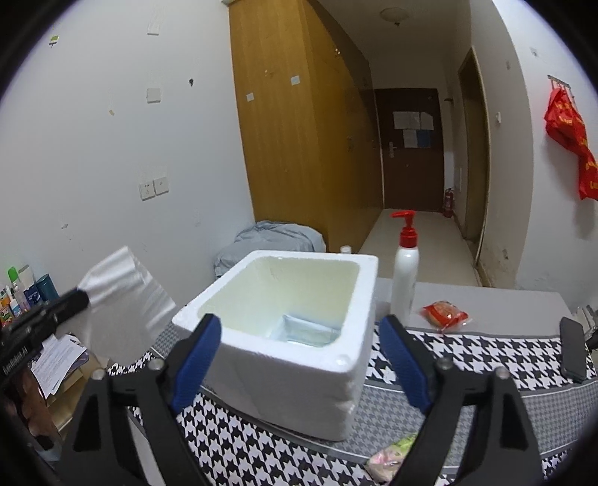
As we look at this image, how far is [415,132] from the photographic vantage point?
2884mm

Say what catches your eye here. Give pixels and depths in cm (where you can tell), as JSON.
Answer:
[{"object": "white pump bottle", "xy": [404, 273], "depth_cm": 31.1}, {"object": "phone", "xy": [572, 347]}, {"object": "red snack packet", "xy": [444, 314], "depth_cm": 33.4}, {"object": "houndstooth table cover", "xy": [467, 347], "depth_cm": 27.8}, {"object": "foam box", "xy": [291, 374], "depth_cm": 15.2}]

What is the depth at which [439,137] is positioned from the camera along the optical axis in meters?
2.724

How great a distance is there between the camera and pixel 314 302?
12.41 inches

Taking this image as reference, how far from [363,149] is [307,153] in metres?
1.248

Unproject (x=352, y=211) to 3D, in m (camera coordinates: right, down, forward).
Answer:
(0.484, -0.397, 2.025)

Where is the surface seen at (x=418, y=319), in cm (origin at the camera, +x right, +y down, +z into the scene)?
(21.8, 11.8, 36.8)

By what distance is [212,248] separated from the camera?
1.405 m

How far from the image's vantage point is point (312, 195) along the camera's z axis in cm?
144.5

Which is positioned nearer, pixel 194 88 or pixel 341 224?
pixel 194 88

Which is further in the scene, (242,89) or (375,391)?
(242,89)

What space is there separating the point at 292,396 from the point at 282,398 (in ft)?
0.049

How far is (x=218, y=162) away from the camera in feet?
4.404

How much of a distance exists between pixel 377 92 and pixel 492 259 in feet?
10.013

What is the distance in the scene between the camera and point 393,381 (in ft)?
0.877

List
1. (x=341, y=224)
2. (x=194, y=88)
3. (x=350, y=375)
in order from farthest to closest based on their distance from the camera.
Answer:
(x=341, y=224) → (x=194, y=88) → (x=350, y=375)

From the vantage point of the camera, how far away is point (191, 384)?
0.072 m

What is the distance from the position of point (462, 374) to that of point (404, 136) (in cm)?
385.0
